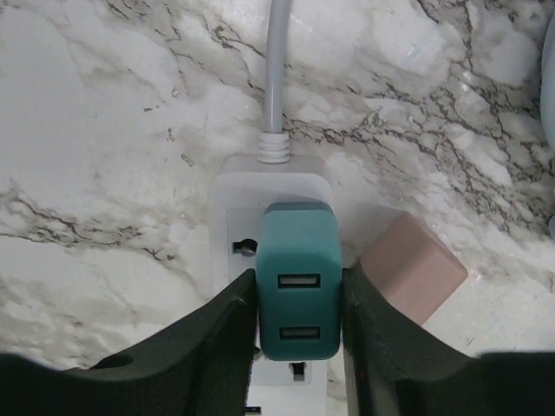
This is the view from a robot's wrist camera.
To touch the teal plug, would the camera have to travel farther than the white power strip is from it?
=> no
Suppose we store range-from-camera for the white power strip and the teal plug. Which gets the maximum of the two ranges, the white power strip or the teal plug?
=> the white power strip
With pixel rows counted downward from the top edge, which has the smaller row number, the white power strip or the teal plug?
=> the teal plug
